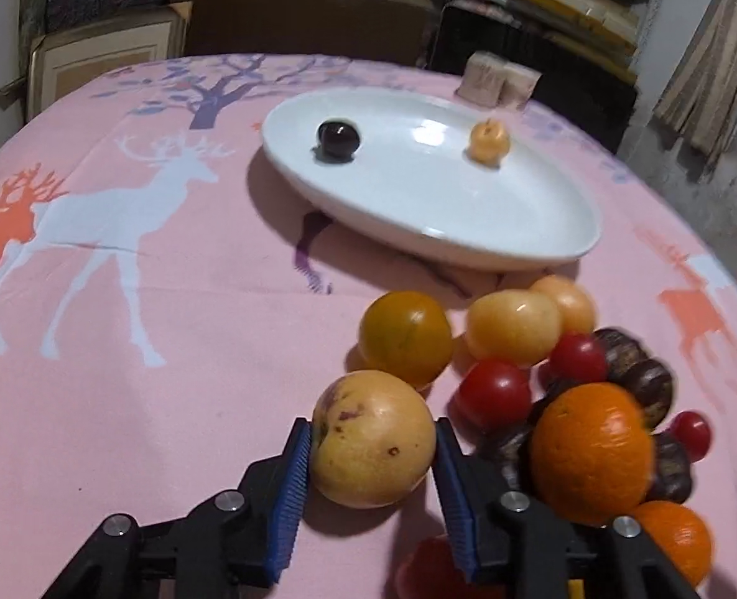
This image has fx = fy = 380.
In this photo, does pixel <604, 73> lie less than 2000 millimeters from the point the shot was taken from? Yes
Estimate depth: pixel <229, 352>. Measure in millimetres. Pixel <229, 352> appears at a camera distance of 145 millimeters.
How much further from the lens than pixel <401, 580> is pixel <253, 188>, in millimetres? The depth gap between pixel <401, 580> and the farther pixel <253, 188> is 152 millimeters.
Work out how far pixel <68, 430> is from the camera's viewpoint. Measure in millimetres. From where the picture was taken, pixel <68, 430> is about 102 millimeters away.
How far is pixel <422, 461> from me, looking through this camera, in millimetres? Pixel <422, 461> appears at a camera distance of 100 millimeters.
